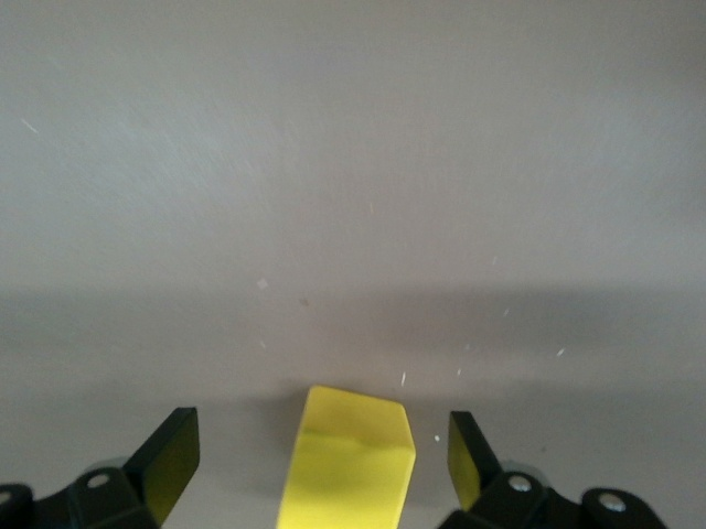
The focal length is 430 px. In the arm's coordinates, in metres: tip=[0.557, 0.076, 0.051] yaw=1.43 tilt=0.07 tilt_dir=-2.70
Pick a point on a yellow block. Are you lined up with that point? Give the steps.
Yellow block: at (354, 451)
Going straight down, the gripper lands at: (338, 375)
Offset right in the image ≈ 0.010 m
Offset up in the image ≈ -0.017 m
Image right, in the arm's axes = (cos(yaw), sin(yaw)) = (cos(1.43), sin(1.43)) = (0.140, 0.990)
Image up, in the arm's axes = (-sin(yaw), cos(yaw)) = (-0.990, 0.140)
Move = offset right × image right + offset up × image up = 0.010 × (0.140, 0.990) + (-0.017) × (-0.990, 0.140) = (0.018, 0.008) m
New position = tip + move = (0.557, 0.076) + (0.018, 0.008) = (0.575, 0.084) m
Distance to move = √(0.018² + 0.008²) = 0.01970 m
Lined up (within 0.02 m)? 0.01970 < 0.02, so yes
